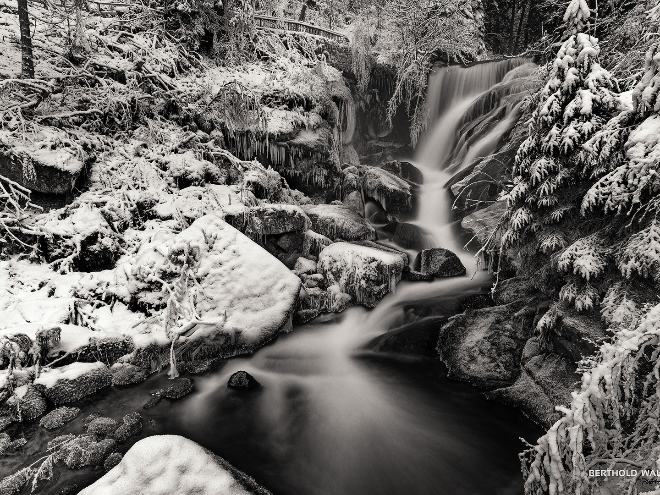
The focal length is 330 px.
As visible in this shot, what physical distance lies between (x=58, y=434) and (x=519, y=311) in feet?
21.5

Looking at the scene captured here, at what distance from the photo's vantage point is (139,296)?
577 cm

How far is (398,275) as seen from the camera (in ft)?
25.8

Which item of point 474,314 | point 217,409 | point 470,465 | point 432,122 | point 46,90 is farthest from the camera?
point 432,122

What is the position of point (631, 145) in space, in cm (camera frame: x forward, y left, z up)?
(332, -295, 100)

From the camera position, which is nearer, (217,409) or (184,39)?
(217,409)

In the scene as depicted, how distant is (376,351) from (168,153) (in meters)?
6.82

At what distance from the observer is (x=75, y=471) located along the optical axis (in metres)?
3.44

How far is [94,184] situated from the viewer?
6980mm

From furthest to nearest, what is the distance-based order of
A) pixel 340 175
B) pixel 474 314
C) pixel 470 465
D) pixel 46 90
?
pixel 340 175
pixel 46 90
pixel 474 314
pixel 470 465

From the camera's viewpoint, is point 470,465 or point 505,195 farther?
point 505,195

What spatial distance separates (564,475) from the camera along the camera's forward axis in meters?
1.85

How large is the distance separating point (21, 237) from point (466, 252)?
32.4 feet

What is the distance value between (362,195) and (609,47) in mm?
6813

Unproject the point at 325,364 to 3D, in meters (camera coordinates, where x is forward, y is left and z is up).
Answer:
(5.97, 0.09, -2.10)

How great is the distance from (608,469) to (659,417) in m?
0.55

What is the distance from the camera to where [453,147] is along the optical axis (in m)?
13.1

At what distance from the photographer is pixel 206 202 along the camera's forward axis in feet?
25.1

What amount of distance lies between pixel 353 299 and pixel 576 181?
464 cm

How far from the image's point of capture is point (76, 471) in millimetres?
3437

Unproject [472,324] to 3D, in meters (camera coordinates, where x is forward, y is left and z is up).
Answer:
(5.63, -2.38, -1.29)

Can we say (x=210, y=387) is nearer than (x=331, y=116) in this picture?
Yes

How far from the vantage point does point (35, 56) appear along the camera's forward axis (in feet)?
27.1
